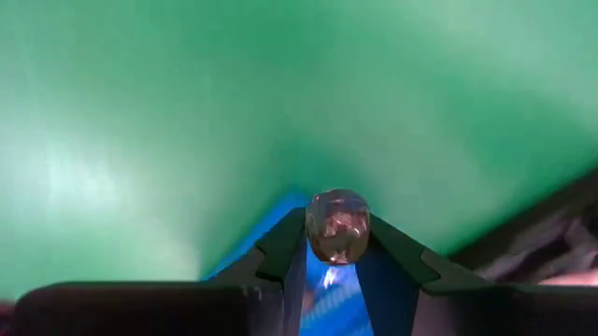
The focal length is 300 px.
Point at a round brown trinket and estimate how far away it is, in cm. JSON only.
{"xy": [337, 225], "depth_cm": 7.7}
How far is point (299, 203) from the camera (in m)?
0.193
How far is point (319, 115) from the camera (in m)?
0.158
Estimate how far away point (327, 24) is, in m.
0.133
